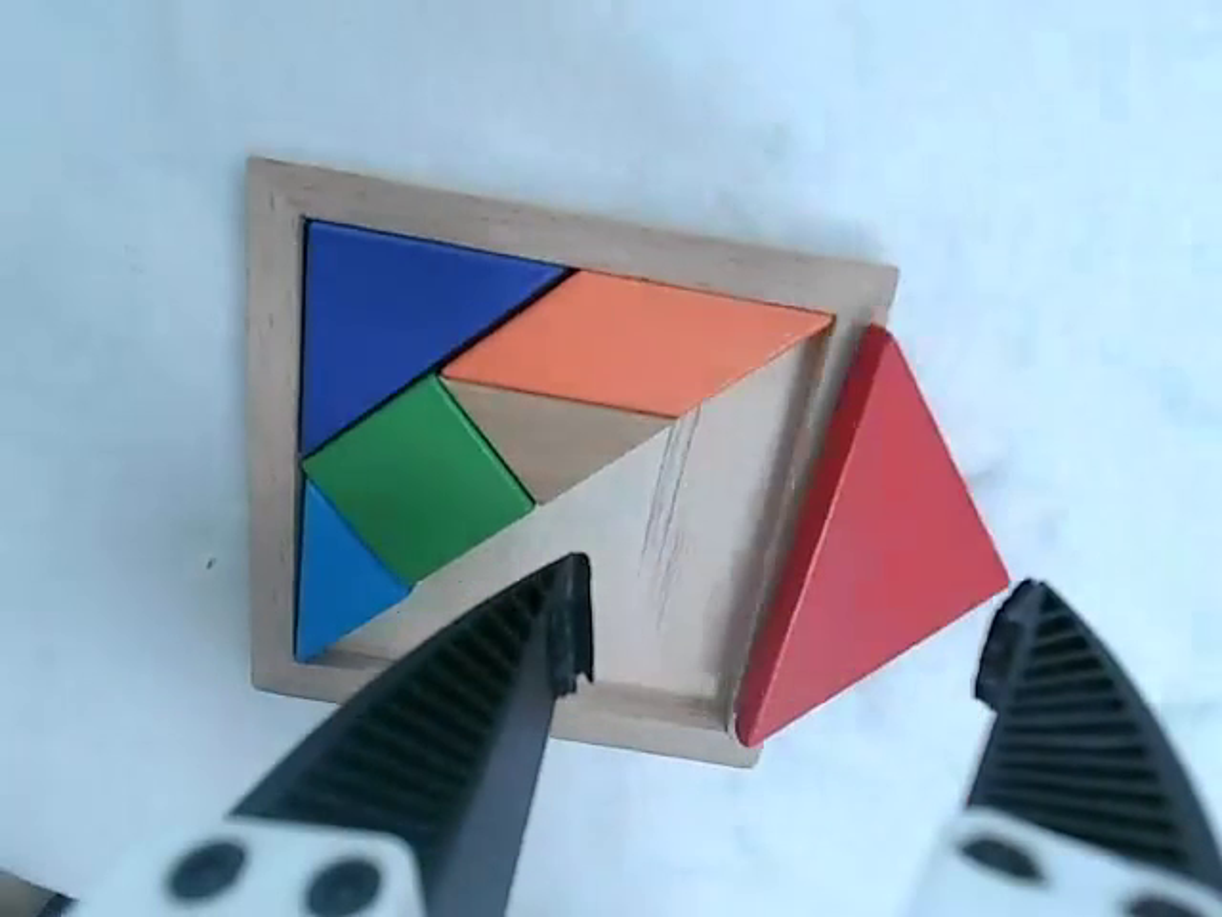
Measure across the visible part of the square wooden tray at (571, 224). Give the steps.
Physical span ≈ 12.1 cm
Edges: (249, 421), (790, 515)
Span in the image = √((790 - 249)² + (515 - 421)²) = 549 px
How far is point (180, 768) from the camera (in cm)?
23.5
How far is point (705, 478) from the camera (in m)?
0.192
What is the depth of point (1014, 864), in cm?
7.3
